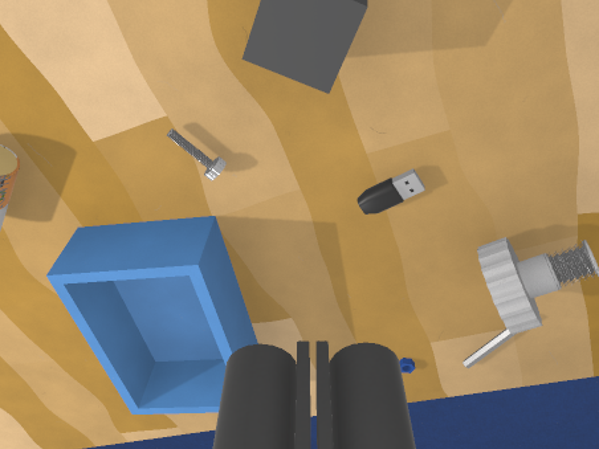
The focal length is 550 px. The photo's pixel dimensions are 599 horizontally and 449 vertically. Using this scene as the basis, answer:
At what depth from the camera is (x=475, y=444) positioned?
1962mm

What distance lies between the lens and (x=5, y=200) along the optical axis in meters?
0.29

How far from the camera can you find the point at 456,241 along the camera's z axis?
0.30 metres

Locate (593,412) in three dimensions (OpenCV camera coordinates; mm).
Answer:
(963, 617, 1786)

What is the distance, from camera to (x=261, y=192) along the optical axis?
29.1cm

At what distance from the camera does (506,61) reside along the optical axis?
235 mm

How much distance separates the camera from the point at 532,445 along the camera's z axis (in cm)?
193.5

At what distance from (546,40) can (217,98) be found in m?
0.15

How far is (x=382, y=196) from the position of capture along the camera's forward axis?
0.896 feet

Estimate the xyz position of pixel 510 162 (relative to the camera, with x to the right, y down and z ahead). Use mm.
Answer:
(103, -30, 265)

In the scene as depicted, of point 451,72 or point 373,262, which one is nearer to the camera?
point 451,72

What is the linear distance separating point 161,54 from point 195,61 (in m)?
0.02

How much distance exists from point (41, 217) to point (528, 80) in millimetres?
266

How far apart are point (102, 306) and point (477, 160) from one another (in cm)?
22.5

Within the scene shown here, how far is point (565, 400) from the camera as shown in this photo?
1.76m
